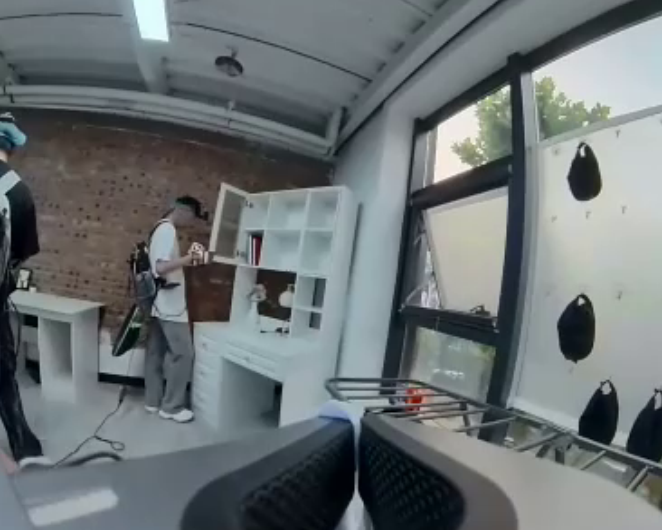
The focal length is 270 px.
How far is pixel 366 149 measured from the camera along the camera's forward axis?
223.4 centimetres

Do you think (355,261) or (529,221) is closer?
(529,221)

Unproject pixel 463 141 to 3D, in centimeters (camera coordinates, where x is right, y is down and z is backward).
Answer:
(87.3, -84.1, -163.4)

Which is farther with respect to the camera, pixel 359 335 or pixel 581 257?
pixel 359 335

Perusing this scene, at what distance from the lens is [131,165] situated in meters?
2.282

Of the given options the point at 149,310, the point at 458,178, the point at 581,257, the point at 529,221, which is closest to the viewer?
the point at 581,257

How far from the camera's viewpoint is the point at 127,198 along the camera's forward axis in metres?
2.281

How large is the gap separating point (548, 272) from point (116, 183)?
3317 mm

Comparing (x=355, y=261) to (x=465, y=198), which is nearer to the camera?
(x=465, y=198)

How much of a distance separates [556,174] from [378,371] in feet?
5.465

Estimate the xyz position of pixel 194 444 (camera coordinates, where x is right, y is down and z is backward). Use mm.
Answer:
(-955, 1191, -1566)

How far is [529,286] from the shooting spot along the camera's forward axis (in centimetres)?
102.5

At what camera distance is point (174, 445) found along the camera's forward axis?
1.488 m

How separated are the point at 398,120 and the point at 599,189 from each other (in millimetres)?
1541

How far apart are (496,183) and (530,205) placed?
10.77 inches

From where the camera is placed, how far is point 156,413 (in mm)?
1831

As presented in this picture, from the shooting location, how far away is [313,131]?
2.823 metres

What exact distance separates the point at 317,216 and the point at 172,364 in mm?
1565

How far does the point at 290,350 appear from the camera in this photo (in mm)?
1694

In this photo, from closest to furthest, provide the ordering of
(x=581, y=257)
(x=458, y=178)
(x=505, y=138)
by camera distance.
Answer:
(x=581, y=257), (x=505, y=138), (x=458, y=178)

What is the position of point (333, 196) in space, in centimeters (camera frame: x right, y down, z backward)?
(1.6, -51.2, -201.6)

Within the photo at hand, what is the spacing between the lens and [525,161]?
3.437 feet

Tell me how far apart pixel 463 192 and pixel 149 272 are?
84.73 inches
